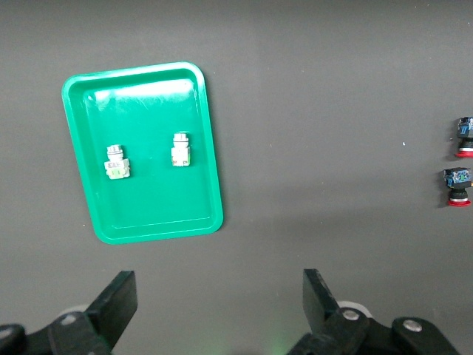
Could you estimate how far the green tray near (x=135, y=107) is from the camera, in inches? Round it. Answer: about 22 in
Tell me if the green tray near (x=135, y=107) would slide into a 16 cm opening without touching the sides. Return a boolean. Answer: false
